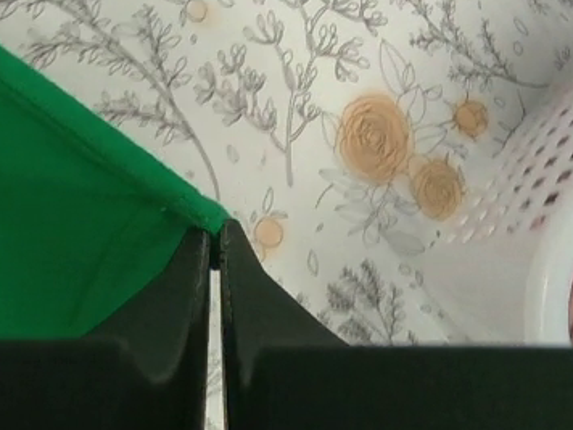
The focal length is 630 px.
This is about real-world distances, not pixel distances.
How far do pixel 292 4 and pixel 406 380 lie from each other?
24.8 centimetres

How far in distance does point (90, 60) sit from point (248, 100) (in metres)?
0.065

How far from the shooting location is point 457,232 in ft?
0.921

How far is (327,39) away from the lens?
27.0 cm

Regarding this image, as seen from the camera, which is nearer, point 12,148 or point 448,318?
point 12,148

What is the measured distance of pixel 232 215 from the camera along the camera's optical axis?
253mm

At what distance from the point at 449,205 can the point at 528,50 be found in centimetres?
9.3

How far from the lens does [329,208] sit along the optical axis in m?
0.273

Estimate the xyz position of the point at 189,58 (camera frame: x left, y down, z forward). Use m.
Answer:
(0.038, -0.061, 0.241)

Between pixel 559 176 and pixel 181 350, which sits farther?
pixel 559 176

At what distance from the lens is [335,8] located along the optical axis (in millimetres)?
271

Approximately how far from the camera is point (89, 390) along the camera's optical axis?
0.110ft

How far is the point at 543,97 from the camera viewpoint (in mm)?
325

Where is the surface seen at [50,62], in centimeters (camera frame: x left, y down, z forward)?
(8.5, -5.5, 21.7)

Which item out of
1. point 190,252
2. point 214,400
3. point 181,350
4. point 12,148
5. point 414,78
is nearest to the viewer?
point 214,400

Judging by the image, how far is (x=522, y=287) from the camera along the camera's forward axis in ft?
0.639

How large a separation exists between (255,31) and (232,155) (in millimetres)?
52

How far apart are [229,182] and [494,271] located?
0.334 feet

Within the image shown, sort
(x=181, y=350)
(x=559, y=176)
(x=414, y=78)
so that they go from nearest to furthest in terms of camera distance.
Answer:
(x=181, y=350) < (x=559, y=176) < (x=414, y=78)

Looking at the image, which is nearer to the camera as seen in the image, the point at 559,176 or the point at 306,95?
the point at 559,176

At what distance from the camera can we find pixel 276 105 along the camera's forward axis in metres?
0.260

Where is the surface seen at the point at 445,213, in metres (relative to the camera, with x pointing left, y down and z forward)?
(-0.072, -0.001, 0.302)
